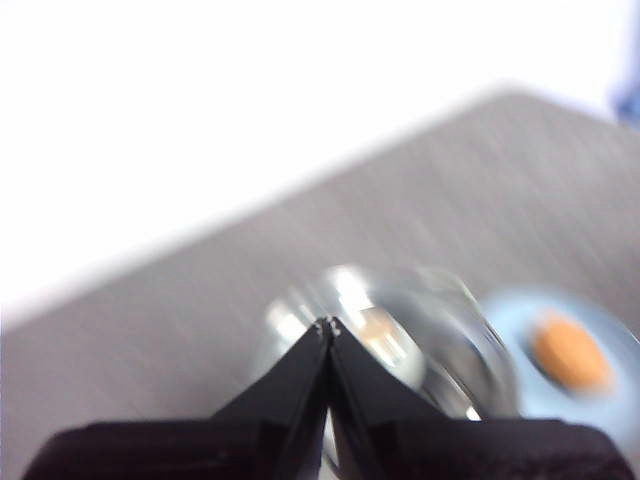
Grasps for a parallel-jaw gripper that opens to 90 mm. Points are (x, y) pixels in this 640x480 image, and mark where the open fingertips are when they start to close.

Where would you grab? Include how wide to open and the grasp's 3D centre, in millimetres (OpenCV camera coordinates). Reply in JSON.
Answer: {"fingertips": [[526, 351], [611, 366]], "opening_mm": 90, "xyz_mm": [278, 137, 529]}

